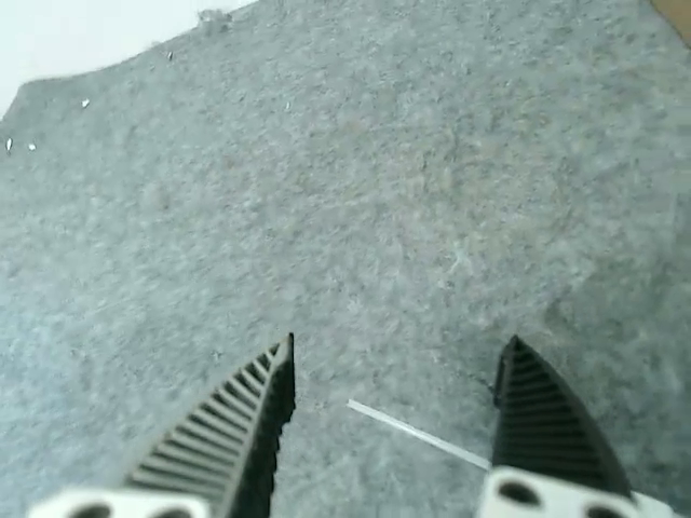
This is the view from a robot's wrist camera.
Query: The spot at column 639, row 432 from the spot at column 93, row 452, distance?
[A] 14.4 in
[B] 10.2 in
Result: [B]
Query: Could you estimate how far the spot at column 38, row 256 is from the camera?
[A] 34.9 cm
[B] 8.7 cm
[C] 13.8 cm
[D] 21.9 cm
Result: [A]
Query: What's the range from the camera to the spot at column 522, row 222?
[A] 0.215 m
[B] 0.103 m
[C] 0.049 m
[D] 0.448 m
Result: [A]
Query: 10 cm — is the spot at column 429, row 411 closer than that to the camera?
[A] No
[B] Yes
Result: [A]
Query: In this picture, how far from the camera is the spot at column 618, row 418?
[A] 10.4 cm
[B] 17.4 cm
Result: [B]
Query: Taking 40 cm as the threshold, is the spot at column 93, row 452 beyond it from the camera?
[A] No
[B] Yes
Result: [A]
